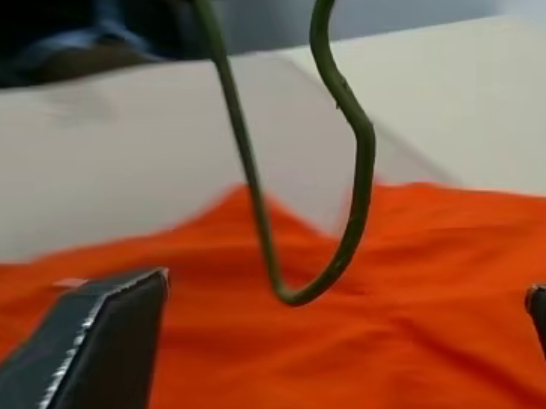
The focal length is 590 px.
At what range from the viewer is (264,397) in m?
0.297

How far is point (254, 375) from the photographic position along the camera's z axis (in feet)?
1.017

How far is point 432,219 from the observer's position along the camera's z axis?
421 millimetres

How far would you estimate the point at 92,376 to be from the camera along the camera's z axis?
6.7cm

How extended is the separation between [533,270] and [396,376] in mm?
134

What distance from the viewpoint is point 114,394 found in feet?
0.241

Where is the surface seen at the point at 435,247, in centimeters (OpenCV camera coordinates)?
(11.0, 2.9, 39.4)

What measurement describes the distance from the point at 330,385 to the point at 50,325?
251 mm

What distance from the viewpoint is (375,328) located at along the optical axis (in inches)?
13.20

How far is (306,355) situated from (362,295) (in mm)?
60

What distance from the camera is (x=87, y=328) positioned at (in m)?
0.071

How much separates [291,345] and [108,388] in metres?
0.263

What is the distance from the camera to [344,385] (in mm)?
303

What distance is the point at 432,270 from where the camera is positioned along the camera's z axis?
377 millimetres

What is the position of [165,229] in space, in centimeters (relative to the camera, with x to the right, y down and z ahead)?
(-7.7, 1.9, 43.5)

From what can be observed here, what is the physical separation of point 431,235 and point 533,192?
141mm

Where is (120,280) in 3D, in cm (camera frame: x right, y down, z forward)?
(-2.2, 1.1, 8.8)
